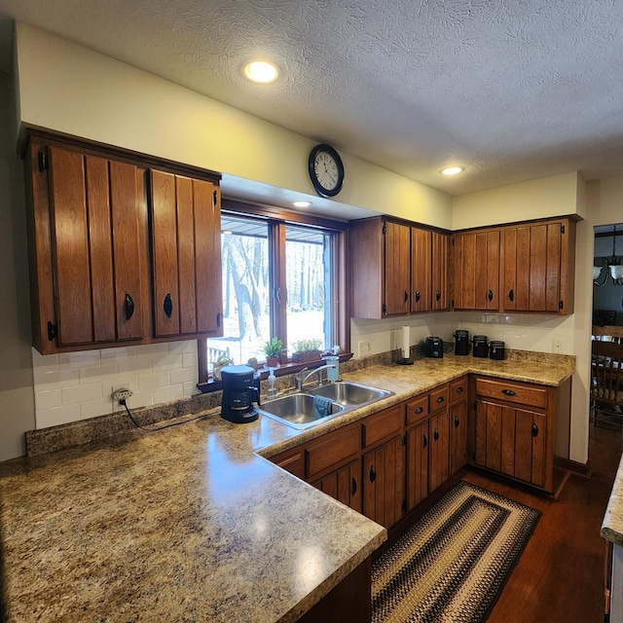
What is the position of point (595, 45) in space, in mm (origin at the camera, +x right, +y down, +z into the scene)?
(1066, -1001, 1326)

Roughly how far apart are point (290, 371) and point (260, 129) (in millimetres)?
1496

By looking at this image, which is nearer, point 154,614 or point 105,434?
point 154,614

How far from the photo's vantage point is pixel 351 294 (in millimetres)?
2924

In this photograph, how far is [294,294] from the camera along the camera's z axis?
264cm

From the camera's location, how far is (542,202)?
2928 millimetres

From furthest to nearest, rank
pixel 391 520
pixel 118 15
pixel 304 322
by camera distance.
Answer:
pixel 304 322 > pixel 391 520 > pixel 118 15

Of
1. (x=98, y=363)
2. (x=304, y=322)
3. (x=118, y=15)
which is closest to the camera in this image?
(x=118, y=15)

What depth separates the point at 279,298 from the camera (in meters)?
2.48

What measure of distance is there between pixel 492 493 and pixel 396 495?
3.28ft

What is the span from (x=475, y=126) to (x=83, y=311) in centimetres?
217

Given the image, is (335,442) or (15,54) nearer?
(15,54)

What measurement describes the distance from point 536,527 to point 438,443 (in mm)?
776

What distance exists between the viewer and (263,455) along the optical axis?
4.99 ft

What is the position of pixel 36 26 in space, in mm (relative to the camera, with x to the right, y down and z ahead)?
(-949, -983, 1218)

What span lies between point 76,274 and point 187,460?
84cm

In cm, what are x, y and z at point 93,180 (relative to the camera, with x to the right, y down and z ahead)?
(-84, -50, 136)

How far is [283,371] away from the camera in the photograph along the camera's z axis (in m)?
2.40

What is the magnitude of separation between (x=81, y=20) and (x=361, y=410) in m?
2.05

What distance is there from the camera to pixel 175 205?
62.1 inches

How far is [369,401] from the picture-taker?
84.7 inches

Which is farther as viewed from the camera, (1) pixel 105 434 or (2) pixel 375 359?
(2) pixel 375 359

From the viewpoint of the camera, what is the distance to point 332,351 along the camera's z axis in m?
2.75
